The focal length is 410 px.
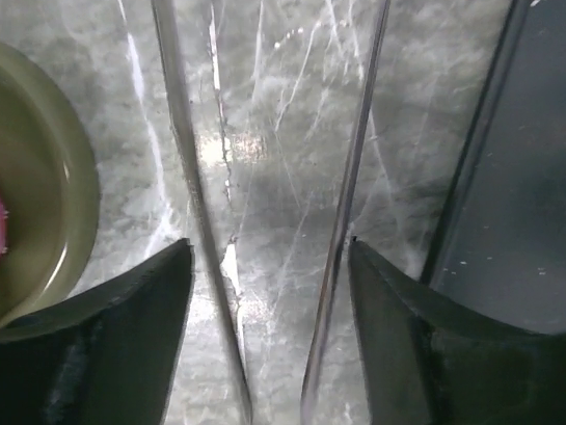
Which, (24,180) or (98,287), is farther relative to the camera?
(24,180)

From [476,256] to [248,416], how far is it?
5.81 inches

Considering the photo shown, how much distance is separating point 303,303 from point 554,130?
0.490 ft

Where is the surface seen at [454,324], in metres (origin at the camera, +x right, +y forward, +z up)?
(0.031, 0.074, -0.020)

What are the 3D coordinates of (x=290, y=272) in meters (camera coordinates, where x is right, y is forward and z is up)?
(0.004, 0.212, -0.031)

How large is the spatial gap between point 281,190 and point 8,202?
5.32 inches

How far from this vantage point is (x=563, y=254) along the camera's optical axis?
0.663ft

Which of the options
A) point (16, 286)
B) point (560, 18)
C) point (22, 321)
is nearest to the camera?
point (22, 321)

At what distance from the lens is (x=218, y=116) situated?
20.1 centimetres

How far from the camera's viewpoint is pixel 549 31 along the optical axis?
0.609ft

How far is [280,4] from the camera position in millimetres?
191

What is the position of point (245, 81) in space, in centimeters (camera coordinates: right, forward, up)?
(-1.8, 19.8, 6.4)

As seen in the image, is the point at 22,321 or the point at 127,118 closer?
the point at 22,321

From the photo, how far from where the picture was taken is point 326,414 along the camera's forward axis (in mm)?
223

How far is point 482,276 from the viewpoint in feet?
0.68

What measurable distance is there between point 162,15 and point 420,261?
0.18 metres

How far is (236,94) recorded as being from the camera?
0.20 metres

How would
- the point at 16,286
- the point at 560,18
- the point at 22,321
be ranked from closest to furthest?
the point at 22,321 → the point at 560,18 → the point at 16,286

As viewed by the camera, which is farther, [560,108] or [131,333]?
[560,108]

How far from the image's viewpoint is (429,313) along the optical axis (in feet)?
0.27

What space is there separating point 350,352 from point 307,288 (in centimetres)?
4.2

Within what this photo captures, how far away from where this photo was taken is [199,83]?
0.652ft
